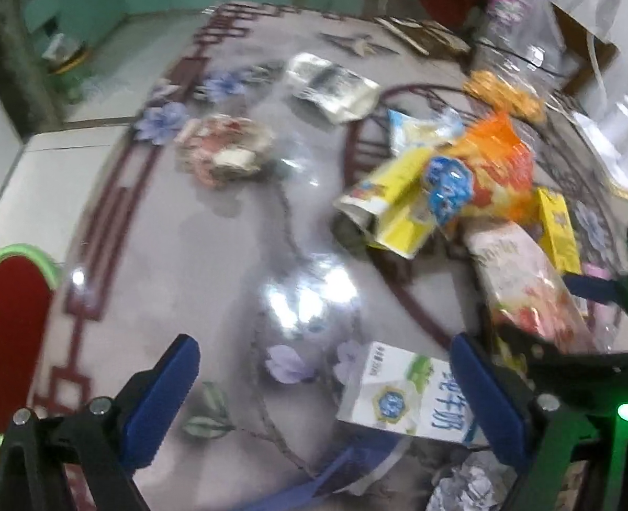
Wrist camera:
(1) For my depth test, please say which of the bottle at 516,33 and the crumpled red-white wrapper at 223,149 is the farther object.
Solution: bottle
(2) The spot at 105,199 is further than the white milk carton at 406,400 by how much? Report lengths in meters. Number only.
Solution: 0.075
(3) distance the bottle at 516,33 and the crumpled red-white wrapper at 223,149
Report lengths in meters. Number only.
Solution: 0.482
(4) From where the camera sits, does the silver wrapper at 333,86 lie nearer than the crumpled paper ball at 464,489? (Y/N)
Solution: N
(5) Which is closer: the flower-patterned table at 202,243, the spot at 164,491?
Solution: spot at 164,491
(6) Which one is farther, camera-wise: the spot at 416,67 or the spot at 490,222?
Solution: spot at 416,67
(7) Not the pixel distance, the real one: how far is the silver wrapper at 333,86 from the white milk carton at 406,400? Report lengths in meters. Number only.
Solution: 0.303
